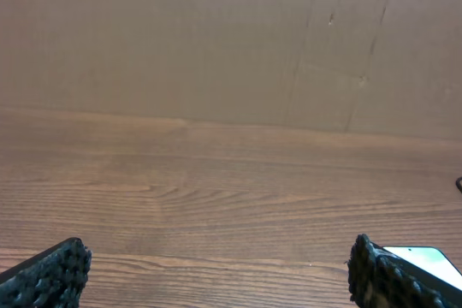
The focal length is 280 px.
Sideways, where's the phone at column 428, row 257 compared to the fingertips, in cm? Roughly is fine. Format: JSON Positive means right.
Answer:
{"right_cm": 23}
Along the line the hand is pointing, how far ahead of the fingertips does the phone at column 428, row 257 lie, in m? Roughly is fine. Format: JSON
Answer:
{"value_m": 0.16}
